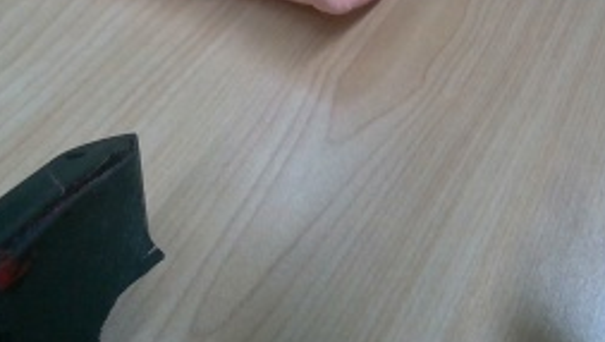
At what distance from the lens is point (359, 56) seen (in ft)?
0.510

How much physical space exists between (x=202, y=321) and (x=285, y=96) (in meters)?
0.066

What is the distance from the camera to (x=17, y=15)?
0.183 metres

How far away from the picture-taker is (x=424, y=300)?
0.369 ft

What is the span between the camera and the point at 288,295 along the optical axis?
11.7cm

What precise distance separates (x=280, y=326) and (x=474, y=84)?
85 millimetres

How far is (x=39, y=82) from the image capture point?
0.164m

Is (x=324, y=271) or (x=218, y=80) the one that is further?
(x=218, y=80)

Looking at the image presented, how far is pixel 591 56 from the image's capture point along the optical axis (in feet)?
0.480

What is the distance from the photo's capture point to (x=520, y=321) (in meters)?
0.108

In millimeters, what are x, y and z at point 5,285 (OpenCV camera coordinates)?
(-34, 13, 62)

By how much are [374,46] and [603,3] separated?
3.03 inches

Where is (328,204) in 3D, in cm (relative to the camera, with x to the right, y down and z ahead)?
(0.7, 0.8, 12.8)

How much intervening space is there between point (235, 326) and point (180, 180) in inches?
1.66

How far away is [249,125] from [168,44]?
0.046 m

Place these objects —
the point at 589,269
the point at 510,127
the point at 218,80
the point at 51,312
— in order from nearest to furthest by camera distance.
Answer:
the point at 51,312, the point at 589,269, the point at 510,127, the point at 218,80

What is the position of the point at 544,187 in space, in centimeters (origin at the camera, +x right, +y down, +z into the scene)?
(6.0, 0.4, 12.4)

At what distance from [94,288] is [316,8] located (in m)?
0.106

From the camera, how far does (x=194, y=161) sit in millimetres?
140

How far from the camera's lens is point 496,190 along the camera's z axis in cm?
12.5

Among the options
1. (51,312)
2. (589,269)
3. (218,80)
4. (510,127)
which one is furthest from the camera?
(218,80)

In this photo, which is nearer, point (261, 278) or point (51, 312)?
point (51, 312)

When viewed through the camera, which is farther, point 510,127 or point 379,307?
point 510,127
